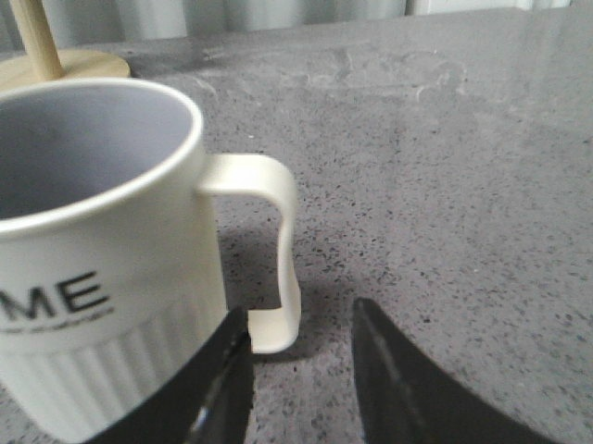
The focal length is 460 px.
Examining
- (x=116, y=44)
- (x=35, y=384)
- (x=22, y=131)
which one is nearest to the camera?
(x=35, y=384)

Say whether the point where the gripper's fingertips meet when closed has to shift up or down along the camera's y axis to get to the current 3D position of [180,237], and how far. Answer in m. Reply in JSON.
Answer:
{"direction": "up", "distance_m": 0.025}

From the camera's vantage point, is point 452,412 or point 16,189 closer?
point 452,412

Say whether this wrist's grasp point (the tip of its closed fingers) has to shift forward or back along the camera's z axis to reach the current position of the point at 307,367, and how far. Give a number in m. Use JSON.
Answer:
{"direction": "forward", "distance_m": 0.057}

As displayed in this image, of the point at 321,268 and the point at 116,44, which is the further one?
the point at 116,44

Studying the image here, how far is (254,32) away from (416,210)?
34.3 cm

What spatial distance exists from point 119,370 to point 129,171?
0.072 metres

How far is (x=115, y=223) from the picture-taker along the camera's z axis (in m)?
0.100

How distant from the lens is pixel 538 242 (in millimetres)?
226

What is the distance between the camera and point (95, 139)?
6.26 inches

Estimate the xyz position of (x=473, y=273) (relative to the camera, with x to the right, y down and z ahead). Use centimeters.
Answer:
(8.3, 2.9, 21.1)

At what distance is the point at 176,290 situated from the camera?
4.93 inches

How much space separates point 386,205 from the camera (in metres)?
0.253

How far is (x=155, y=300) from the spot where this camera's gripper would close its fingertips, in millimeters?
40

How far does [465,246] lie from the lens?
0.738 ft

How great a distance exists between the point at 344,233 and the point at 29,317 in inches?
6.11

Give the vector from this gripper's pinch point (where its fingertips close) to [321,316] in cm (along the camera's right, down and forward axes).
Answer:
(0.9, 1.3, 7.6)

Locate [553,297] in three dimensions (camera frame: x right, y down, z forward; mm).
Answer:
(112, 37, 199)

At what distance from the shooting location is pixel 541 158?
28.7cm

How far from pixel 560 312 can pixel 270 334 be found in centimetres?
12.3

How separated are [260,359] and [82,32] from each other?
49.1 centimetres

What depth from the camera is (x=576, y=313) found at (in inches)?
7.56

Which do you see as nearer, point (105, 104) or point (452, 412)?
point (452, 412)

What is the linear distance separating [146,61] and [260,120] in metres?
0.172

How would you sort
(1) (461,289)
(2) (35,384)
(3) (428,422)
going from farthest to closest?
(1) (461,289) > (2) (35,384) > (3) (428,422)

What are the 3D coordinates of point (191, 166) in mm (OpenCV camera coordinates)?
(-26, -11, 115)

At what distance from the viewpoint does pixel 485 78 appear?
1.276 feet
